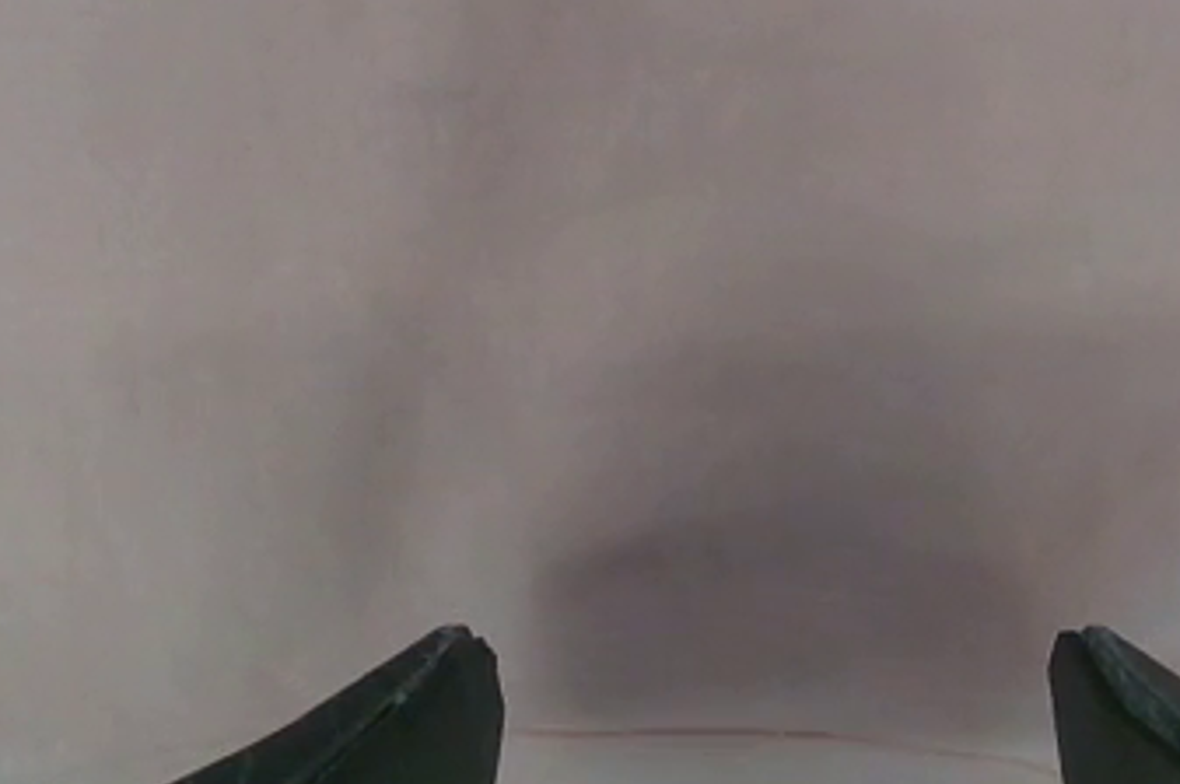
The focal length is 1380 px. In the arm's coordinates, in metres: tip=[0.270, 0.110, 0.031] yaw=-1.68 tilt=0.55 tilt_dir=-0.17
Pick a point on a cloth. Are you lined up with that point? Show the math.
Cloth: at (775, 176)
Going straight down, the gripper lands at: (766, 578)
Gap right in the image ~ 0.002 m
Gap up in the image ~ 0.049 m
Image right, in the arm's axes = (cos(yaw), sin(yaw)) = (cos(-1.68), sin(-1.68)) = (-0.109, -0.994)
Image up, in the arm's axes = (-sin(yaw), cos(yaw)) = (0.994, -0.109)
Move = gap right * image right + gap up * image up = 0.002 * (-0.109, -0.994) + 0.049 * (0.994, -0.109) = (0.048, -0.007) m
Target = tip + move = (0.270, 0.110) + (0.048, -0.007) = (0.318, 0.103) m
Length of the move = sqrt(0.048**2 + (-0.007)**2) = 0.049 m
Lined up (within 0.02 m)? 0.049 >= 0.02, so no
